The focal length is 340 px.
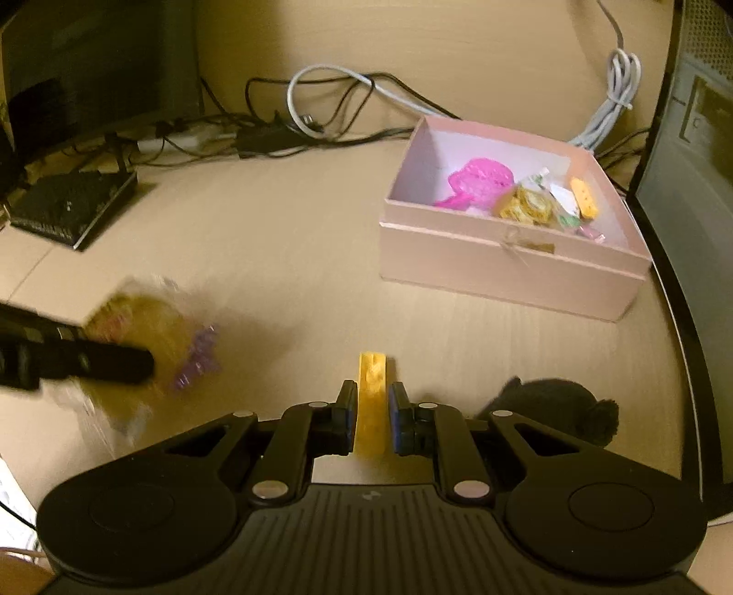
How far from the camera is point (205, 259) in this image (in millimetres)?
280

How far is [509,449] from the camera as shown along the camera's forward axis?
68 mm

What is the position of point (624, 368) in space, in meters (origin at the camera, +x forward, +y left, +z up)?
(0.191, -0.189, -0.040)

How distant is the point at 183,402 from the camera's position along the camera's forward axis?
7.48 inches

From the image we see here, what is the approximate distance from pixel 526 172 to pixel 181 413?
39.8 centimetres

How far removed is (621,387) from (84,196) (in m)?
0.624

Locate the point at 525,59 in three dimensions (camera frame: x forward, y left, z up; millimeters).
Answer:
(293, -198, 308)

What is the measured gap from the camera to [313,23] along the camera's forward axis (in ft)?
1.094

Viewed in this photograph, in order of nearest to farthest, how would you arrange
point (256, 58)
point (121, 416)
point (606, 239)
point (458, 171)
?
point (121, 416) < point (606, 239) < point (458, 171) < point (256, 58)

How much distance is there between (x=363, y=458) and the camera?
0.526 feet

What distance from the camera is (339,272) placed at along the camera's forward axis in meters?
0.261

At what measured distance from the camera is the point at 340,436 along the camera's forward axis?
93 mm

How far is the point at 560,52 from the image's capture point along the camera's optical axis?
0.266 meters

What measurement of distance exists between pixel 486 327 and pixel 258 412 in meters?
0.156

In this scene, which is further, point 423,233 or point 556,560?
point 423,233

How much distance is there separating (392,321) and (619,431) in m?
0.173

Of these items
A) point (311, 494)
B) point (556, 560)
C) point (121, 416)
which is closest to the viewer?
point (556, 560)

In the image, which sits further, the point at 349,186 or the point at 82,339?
the point at 349,186

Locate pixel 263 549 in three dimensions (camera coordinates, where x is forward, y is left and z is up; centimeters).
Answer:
(4.2, 1.5, -3.6)

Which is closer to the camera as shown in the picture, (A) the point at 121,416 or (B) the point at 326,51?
(A) the point at 121,416

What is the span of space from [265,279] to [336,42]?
352mm

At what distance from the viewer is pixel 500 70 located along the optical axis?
1.040ft

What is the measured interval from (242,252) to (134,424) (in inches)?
7.27
